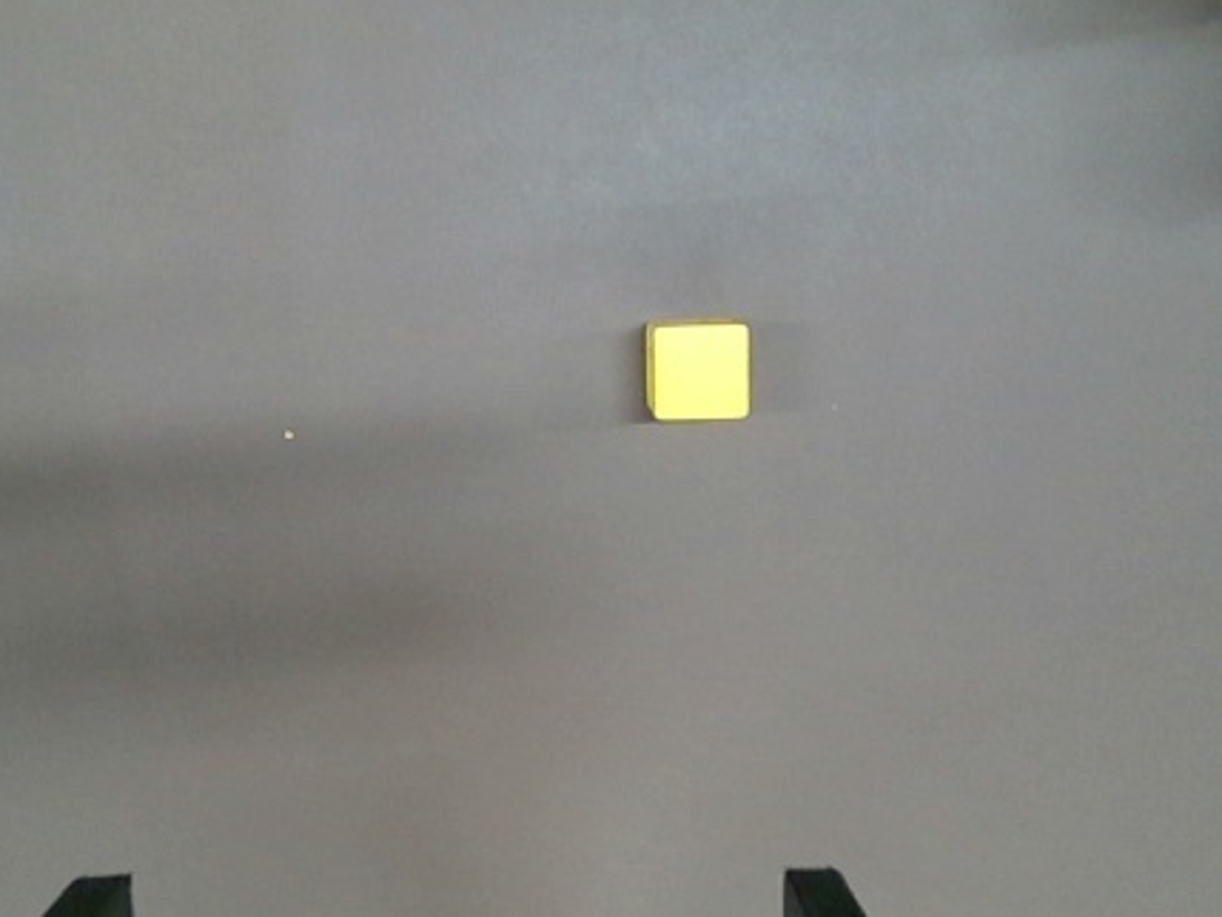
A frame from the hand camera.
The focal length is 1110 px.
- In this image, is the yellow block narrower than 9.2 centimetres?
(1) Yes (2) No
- 1
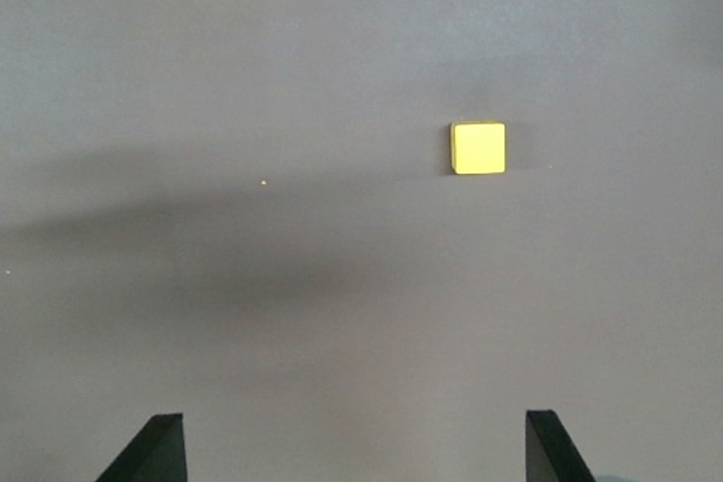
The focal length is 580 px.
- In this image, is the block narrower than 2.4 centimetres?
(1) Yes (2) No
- 2
